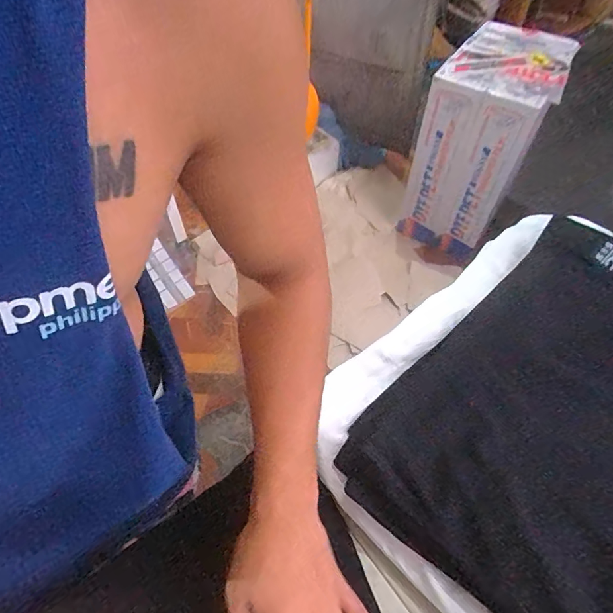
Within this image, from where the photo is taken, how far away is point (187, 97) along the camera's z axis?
0.181 meters

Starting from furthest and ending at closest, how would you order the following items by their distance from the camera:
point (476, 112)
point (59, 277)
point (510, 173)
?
1. point (510, 173)
2. point (476, 112)
3. point (59, 277)

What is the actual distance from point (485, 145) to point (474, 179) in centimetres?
17.4

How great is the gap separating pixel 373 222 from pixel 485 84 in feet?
2.419

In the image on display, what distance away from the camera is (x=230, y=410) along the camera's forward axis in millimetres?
1336

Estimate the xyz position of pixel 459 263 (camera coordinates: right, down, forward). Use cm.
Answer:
(62.1, -17.6, 174.3)

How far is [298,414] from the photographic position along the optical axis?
0.365 m

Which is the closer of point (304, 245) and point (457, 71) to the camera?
point (304, 245)

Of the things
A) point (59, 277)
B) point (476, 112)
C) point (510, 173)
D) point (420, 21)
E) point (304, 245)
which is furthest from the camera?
point (420, 21)

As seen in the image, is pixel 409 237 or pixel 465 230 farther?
pixel 409 237

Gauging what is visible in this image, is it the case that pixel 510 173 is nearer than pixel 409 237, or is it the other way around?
pixel 510 173

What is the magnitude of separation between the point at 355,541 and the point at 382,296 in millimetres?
1274

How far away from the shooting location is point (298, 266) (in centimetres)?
33.6

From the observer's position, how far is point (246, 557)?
0.346m

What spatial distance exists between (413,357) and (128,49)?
0.425 metres

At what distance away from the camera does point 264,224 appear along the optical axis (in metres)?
0.311

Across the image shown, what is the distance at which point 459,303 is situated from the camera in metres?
0.550

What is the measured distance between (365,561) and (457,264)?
4.949 ft

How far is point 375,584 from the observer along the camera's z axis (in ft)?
1.322

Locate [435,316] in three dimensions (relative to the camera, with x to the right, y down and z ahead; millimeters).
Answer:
(162, 12, 541)

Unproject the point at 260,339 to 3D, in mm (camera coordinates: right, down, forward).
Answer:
(-39, 28, 367)

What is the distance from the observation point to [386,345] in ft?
1.696

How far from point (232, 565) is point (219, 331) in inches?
46.30
